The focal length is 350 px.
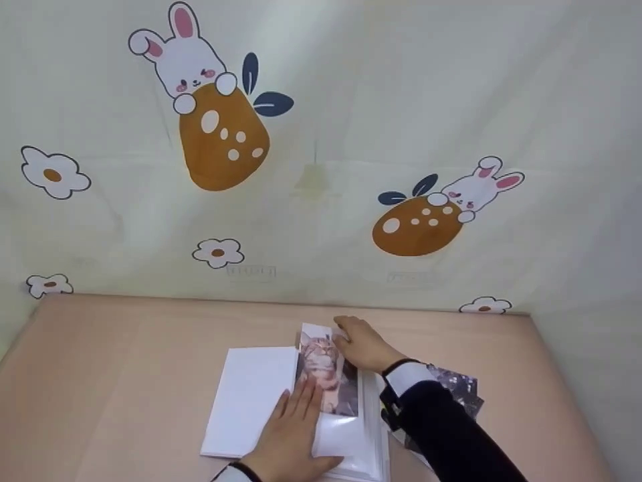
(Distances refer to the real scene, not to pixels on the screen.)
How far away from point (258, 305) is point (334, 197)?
315mm

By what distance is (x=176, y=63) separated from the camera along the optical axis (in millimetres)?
359

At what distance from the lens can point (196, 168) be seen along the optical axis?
429mm

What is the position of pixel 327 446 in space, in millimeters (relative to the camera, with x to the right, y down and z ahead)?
(8, 288, 497)

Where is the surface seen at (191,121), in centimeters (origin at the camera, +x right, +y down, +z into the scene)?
(-15.8, -14.4, 40.8)

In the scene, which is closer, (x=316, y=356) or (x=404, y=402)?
(x=404, y=402)

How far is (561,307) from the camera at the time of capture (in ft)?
2.12

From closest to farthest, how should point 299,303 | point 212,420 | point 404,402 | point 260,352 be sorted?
point 404,402 < point 212,420 < point 260,352 < point 299,303

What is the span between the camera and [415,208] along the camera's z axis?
524 millimetres

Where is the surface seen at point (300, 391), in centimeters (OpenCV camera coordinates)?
(-3.3, 23.1, 54.0)

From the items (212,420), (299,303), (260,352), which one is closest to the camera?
(212,420)

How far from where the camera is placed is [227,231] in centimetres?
55.1

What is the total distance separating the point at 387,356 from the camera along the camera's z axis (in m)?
0.50

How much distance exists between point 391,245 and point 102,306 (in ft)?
1.85

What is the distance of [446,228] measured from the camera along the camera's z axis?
0.55 m

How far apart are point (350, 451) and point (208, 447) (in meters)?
0.21

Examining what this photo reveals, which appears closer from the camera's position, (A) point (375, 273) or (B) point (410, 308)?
(A) point (375, 273)

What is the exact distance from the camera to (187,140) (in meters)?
0.42

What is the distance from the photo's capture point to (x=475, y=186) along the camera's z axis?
49.6cm

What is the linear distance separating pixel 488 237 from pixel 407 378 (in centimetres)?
25.6

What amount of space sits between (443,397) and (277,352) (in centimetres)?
30.1

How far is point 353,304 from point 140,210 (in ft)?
1.43

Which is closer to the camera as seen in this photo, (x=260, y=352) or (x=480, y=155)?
(x=480, y=155)
